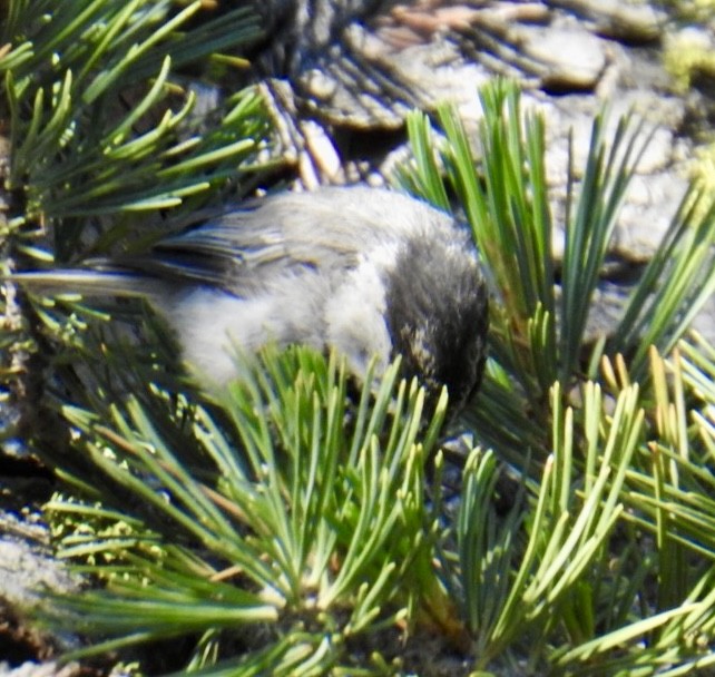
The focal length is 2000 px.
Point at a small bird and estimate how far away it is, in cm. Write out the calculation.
Position in the image: (314, 286)
Endpoints: (13, 276), (485, 296)
Size in the image = √((485 − 13)² + (296 − 276)²) = 472 px
Actual size ≈ 10.5 cm
Depth = focal length × actual size ÷ size in the image = 2000 × 10.5 ÷ 472 = 44.5 cm
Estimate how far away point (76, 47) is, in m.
0.345
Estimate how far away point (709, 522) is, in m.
0.296
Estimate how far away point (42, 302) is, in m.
0.350
